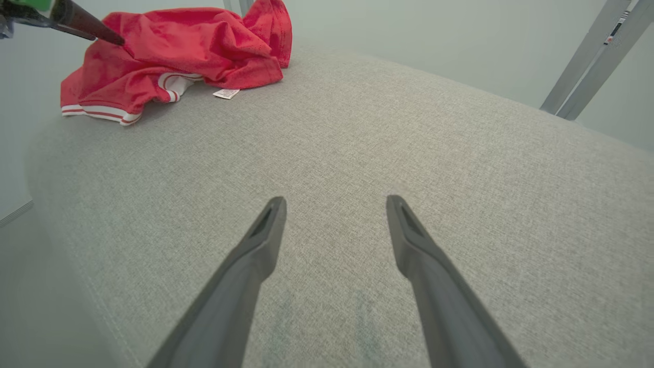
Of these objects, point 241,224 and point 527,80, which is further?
point 527,80

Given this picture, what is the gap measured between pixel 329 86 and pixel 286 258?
243 mm

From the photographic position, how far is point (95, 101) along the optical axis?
295 mm

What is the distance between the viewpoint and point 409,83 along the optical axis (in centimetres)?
35.3

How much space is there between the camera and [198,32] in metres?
0.326

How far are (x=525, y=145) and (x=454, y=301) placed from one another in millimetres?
273

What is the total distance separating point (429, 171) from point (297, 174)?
4.81 inches

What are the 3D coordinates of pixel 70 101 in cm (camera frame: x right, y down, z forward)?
(-35.3, -11.3, 33.1)

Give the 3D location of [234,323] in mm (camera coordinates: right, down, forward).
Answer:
(-24, 36, 64)

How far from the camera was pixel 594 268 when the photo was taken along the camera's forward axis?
16.9 cm

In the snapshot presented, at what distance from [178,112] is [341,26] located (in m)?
0.629

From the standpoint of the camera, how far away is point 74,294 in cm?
19.8

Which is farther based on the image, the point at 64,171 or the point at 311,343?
the point at 64,171

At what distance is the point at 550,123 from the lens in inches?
11.94

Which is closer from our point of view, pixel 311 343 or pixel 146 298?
pixel 311 343

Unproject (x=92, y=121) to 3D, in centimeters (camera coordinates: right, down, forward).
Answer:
(-30.3, -8.0, 31.5)

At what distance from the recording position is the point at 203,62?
0.301 metres

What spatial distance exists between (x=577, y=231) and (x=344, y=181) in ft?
0.613

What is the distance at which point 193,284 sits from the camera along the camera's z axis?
0.182 m

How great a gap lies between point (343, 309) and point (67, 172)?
1.085 ft

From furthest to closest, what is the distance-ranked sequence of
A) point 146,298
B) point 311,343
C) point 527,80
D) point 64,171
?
point 527,80 > point 64,171 > point 146,298 > point 311,343

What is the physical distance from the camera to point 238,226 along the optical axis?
0.672ft

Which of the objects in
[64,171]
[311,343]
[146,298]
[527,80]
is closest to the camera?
[311,343]
